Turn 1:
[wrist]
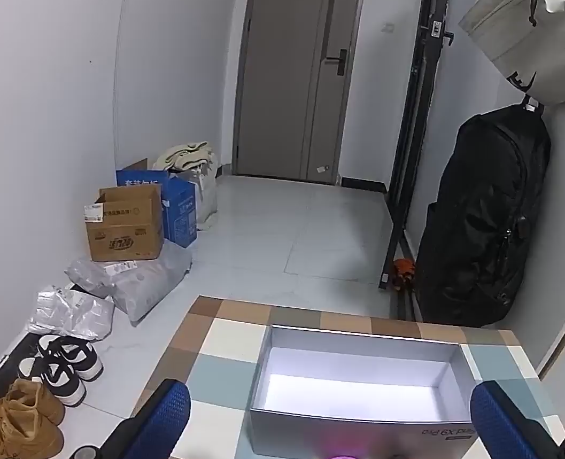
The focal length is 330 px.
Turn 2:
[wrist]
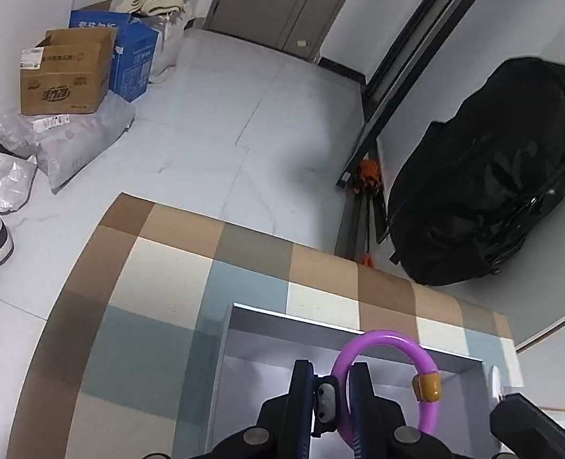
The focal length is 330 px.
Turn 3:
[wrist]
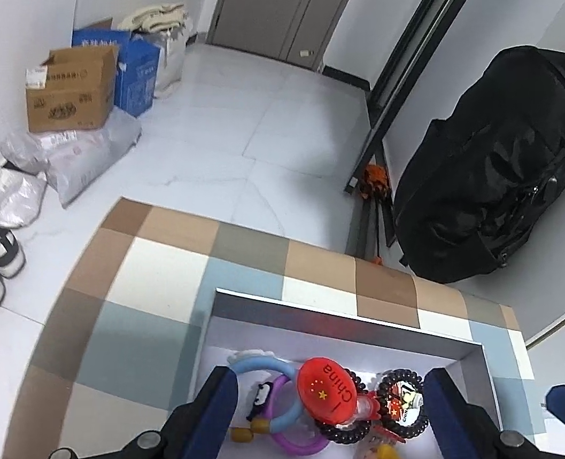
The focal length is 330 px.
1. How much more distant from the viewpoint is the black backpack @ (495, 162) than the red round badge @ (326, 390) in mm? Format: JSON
{"result_mm": 206}
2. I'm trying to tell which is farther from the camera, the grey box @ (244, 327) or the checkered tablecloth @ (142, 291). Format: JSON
{"result": "checkered tablecloth"}
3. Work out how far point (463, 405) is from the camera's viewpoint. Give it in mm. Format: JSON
{"result_mm": 73}
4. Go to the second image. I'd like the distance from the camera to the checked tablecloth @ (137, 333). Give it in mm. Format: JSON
{"result_mm": 193}
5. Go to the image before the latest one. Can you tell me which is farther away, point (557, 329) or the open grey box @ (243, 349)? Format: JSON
{"result": "point (557, 329)"}
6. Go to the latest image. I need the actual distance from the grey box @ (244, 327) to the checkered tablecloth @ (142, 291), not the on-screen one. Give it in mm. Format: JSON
{"result_mm": 87}
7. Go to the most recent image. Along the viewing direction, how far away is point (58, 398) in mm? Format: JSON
{"result_mm": 148}
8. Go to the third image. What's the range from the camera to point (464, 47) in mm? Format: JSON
{"result_mm": 861}
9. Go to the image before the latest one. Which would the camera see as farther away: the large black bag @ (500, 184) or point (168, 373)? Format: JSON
{"result": "large black bag @ (500, 184)"}
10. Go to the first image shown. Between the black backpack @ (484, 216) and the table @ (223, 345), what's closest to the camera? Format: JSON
{"result": "table"}
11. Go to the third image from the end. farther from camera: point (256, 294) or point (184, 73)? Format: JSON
{"result": "point (184, 73)"}
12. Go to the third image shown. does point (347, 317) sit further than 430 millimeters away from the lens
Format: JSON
{"result": false}
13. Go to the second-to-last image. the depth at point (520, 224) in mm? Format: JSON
{"result_mm": 386}
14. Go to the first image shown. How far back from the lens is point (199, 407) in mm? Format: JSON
{"result_mm": 262}
